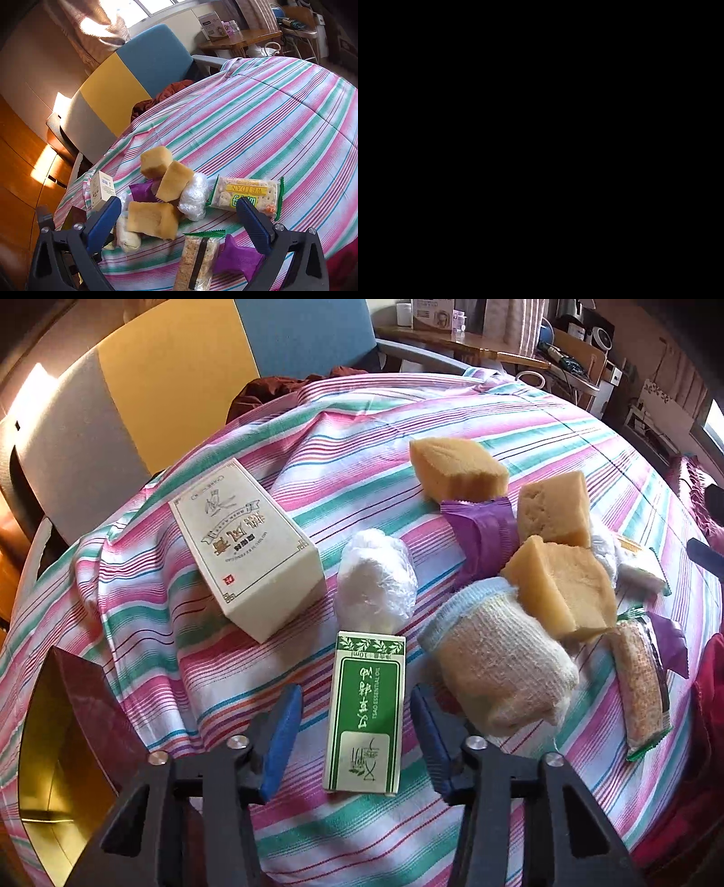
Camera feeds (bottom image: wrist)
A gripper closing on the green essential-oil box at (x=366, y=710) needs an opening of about 2.9 centimeters.
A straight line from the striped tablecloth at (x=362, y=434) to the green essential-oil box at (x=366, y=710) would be 25.8 centimeters long.
